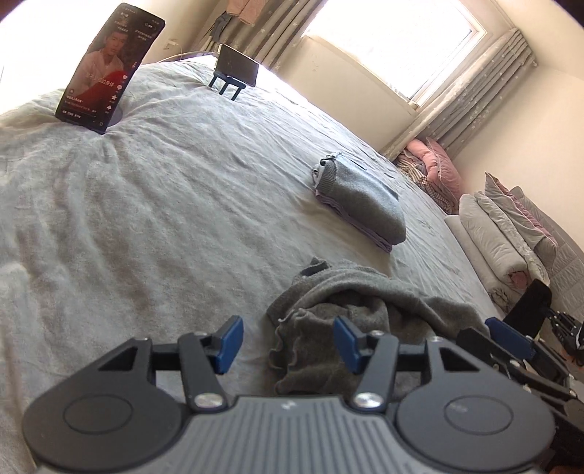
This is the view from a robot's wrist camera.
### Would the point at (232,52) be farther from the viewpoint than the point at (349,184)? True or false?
True

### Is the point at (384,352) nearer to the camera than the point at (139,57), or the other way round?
The point at (384,352)

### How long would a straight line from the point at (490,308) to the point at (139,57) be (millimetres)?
1274 mm

